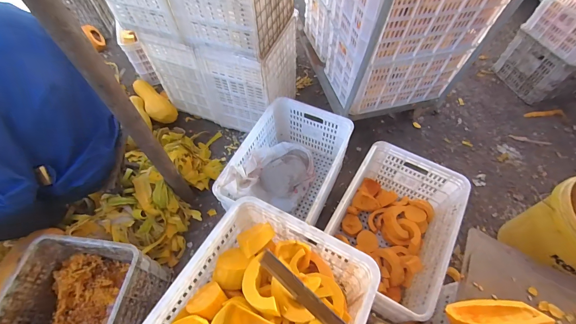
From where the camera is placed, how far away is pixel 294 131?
1.380 metres

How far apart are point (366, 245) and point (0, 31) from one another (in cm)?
129.3

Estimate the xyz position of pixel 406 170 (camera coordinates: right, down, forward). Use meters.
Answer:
(0.473, 0.032, 1.119)

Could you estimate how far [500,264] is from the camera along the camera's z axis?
82.3cm

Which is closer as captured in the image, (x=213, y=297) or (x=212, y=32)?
(x=213, y=297)

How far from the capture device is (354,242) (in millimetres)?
1155

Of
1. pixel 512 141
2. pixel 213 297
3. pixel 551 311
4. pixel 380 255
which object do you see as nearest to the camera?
pixel 213 297

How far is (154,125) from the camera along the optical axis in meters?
1.539

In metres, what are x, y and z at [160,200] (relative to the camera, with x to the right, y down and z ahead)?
(-0.504, 0.151, 1.108)

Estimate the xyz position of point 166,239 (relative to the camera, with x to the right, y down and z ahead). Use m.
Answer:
(-0.494, 0.313, 1.143)

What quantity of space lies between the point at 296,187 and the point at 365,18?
67.2cm

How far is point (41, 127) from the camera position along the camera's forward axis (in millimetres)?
779

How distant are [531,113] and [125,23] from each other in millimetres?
2081

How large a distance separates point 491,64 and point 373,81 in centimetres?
128.0

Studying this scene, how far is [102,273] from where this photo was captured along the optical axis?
104.7 centimetres

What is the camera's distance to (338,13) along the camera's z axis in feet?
3.628

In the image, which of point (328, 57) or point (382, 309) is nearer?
point (382, 309)

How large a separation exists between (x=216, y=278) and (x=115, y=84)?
54.2cm

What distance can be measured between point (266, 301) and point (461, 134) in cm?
139.3

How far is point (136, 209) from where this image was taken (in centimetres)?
112.4

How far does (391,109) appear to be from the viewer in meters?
1.362

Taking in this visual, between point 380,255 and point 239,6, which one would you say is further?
point 380,255

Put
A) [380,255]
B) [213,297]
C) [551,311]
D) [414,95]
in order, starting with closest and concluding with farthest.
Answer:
1. [213,297]
2. [551,311]
3. [380,255]
4. [414,95]
